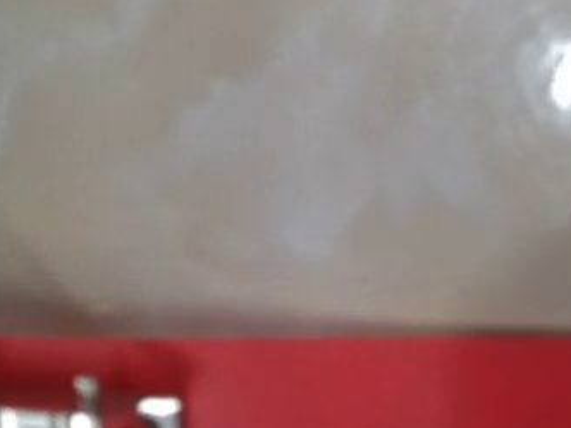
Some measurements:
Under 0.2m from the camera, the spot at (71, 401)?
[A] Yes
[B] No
[A]
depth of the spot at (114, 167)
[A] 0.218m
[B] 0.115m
[B]
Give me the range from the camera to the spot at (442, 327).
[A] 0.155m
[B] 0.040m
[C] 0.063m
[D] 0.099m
[D]
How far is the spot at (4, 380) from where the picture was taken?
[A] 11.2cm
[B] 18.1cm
[A]
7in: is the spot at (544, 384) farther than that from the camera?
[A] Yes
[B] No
[B]
